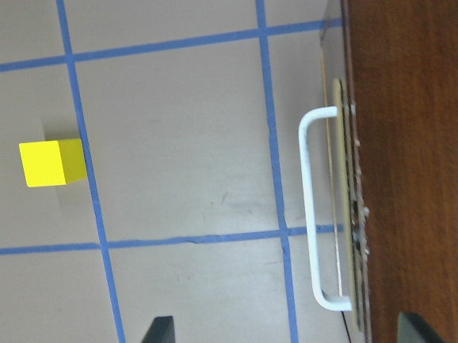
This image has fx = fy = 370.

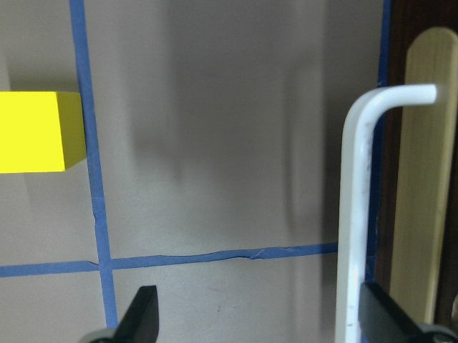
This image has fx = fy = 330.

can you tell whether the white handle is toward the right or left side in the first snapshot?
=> Right.
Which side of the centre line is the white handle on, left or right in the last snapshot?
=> Right.
